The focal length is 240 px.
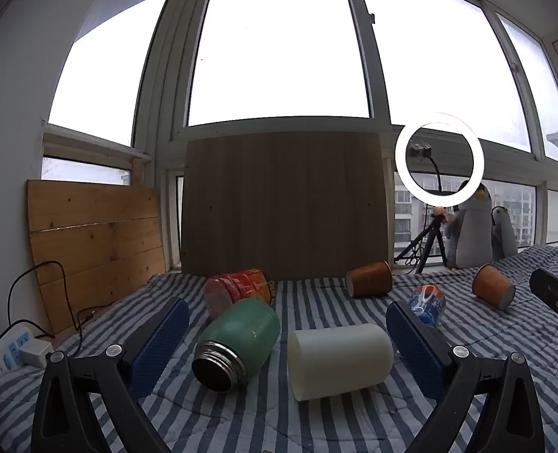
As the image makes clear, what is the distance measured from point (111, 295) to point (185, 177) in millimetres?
381

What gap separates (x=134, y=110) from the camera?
0.616 metres

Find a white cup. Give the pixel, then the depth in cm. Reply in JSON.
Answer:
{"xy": [340, 360], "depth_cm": 18.0}

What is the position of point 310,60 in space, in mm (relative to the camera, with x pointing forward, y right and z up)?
(647, 100, 553)

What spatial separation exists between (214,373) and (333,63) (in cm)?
85.0

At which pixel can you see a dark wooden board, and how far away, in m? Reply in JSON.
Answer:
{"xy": [283, 205], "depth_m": 0.608}

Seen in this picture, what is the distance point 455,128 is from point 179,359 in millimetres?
738

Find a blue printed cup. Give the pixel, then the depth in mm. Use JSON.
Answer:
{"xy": [427, 306], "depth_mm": 261}

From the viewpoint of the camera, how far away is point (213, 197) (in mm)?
628

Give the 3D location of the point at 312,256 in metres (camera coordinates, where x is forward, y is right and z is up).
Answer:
(0.593, 0.083, -0.076)

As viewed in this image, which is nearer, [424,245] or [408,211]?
[424,245]

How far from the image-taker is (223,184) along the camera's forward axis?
0.627m

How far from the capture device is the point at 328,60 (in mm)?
641

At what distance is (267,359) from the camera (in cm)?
27.5

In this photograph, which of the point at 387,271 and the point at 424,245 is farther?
the point at 424,245

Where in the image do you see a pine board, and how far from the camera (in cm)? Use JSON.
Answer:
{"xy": [93, 244], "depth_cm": 40.9}

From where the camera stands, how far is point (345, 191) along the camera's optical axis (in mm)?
596

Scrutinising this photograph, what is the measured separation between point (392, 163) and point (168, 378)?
72.1 centimetres

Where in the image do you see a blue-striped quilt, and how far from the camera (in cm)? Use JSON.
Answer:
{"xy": [318, 429], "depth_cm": 15.2}

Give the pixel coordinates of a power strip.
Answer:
(12, 352)

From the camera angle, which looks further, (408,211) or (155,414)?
(408,211)

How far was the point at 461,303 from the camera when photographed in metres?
0.351

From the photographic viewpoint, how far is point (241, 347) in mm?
215
